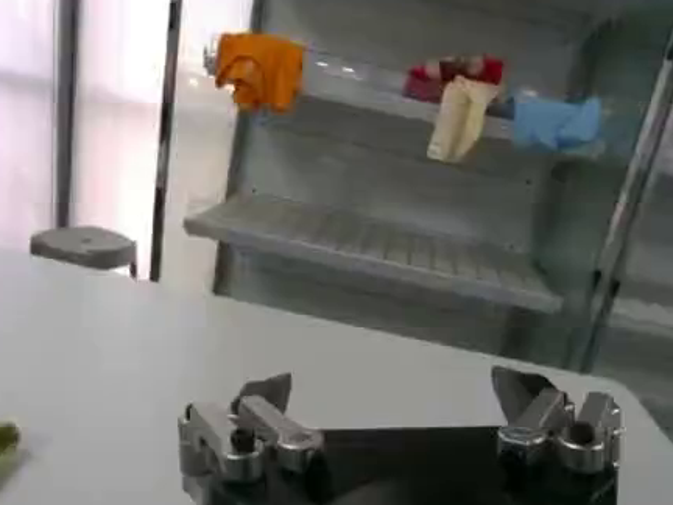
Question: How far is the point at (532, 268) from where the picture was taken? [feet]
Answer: 4.5 feet.

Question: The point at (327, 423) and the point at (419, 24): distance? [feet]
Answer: 4.1 feet.

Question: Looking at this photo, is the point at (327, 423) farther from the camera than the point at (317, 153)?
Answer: Nope.

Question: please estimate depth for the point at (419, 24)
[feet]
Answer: 4.6 feet.

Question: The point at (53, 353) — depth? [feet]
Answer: 1.6 feet.

